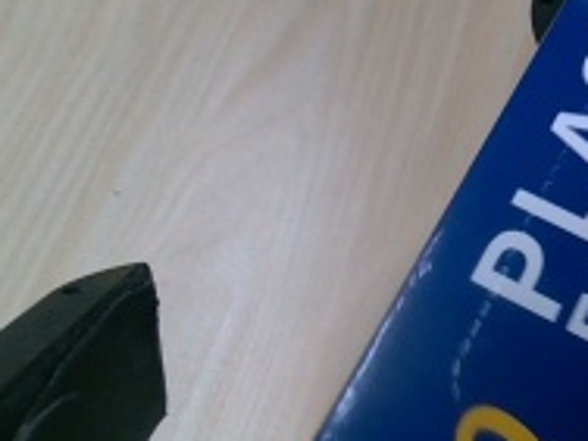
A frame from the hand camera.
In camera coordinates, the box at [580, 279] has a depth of 9.6 cm.
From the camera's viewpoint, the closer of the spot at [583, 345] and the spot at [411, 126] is the spot at [583, 345].
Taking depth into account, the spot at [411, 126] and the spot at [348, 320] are 7.3 cm apart.
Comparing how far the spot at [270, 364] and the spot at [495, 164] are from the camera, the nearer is the spot at [495, 164].
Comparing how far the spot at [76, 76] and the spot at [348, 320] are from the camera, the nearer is the spot at [348, 320].
